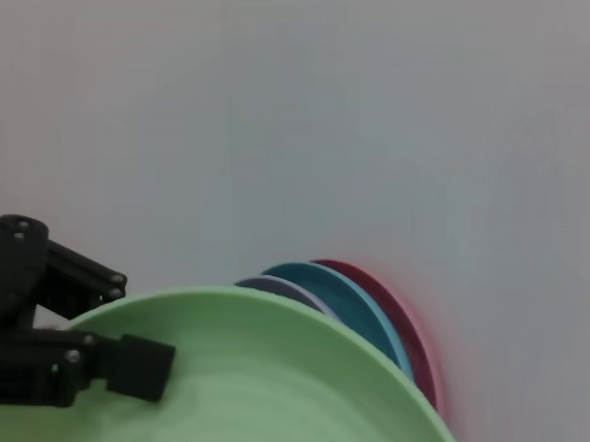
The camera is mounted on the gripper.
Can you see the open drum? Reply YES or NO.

NO.

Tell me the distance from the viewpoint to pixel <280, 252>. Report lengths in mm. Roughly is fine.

Estimated at 590 millimetres.

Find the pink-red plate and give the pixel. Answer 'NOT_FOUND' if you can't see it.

<406, 329>

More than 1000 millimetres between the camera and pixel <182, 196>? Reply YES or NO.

NO.

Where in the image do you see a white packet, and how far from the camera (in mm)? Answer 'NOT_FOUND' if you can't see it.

NOT_FOUND

